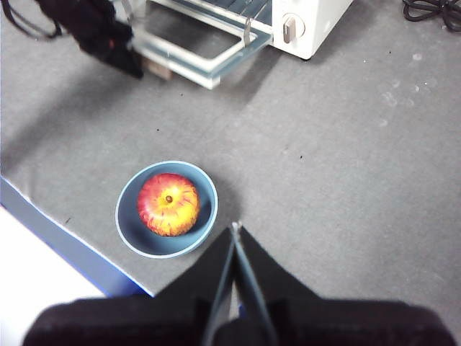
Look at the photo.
<question>how wide the apple is, in millimeters? Roughly is fine.</question>
<answer>71 mm</answer>
<question>Could you estimate how far the blue bowl is from the camera, in millimeters? Roughly is fine.</question>
<answer>391 mm</answer>
